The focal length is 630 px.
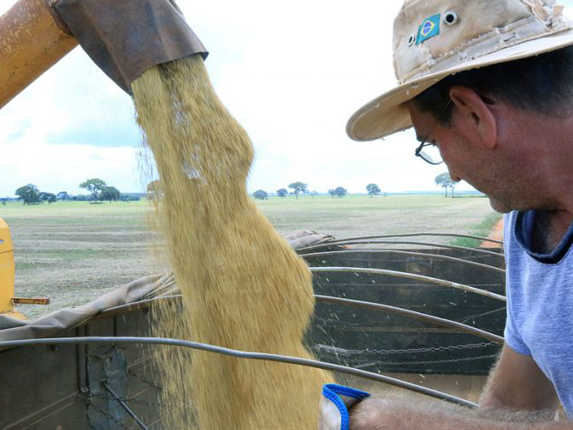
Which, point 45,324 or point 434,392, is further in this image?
point 45,324

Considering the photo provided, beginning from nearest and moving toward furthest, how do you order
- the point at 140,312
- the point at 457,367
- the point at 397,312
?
the point at 397,312
the point at 140,312
the point at 457,367

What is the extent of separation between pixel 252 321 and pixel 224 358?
1.27 feet

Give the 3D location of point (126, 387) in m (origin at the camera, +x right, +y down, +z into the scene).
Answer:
(-1.00, 1.08, 3.89)

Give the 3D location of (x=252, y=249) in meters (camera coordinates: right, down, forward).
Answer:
(-0.14, 0.14, 2.52)

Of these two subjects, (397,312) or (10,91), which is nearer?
(10,91)

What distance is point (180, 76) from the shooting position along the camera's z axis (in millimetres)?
2192

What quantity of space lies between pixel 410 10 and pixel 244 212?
1.33m

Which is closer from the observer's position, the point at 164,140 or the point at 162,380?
the point at 164,140

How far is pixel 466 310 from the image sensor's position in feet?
18.7

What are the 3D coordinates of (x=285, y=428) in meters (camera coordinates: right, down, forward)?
(0.00, 1.05, 3.05)

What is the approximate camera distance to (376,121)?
150cm

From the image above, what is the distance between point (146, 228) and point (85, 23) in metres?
0.93

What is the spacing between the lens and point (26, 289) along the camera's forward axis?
15.9 m

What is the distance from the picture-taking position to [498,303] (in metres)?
5.64

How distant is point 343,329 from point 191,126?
369 centimetres

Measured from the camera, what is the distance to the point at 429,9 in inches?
50.1

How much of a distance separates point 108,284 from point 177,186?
13.4m

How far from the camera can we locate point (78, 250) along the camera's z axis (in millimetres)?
22470

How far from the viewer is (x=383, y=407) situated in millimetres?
1049

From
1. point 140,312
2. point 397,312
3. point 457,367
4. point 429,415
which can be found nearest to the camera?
point 429,415

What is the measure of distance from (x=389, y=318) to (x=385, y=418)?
15.6ft

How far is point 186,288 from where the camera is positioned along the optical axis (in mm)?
2581
